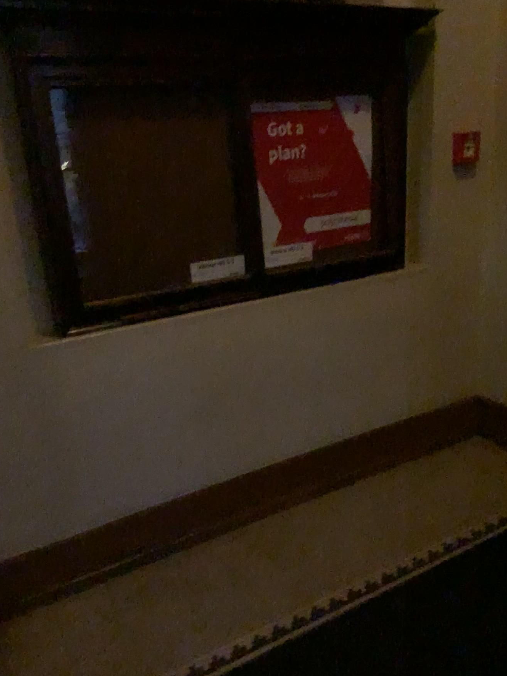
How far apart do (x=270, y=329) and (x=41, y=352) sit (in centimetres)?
92

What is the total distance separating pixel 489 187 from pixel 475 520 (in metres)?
1.57

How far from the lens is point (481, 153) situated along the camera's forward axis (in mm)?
2925

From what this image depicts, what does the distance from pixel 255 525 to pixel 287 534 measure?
0.15m

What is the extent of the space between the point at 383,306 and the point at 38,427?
1594 millimetres

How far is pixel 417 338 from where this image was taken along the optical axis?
3.01 metres

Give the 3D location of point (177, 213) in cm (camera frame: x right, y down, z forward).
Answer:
(-29, -48, 236)

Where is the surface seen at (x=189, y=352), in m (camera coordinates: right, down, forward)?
(-0.25, 0.06, 2.38)

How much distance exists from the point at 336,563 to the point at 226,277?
3.93 feet

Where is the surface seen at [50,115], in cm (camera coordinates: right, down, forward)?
(-67, -73, 201)

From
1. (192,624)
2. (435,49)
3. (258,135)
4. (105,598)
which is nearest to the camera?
(192,624)

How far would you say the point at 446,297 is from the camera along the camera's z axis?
3.06 metres

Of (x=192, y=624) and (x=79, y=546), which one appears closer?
(x=192, y=624)

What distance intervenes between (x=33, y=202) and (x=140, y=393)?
78 cm

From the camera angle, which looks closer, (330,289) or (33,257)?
(33,257)

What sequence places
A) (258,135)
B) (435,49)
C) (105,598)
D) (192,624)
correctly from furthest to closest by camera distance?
(435,49) → (258,135) → (105,598) → (192,624)

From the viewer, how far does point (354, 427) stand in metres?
2.92

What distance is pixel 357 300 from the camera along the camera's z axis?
276 cm

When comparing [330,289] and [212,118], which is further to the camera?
[330,289]

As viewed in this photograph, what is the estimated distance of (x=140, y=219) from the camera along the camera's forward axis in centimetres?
229

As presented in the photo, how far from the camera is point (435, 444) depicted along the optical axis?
10.5 ft

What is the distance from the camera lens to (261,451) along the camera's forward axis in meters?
2.67

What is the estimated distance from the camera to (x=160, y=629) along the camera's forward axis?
2.10 meters
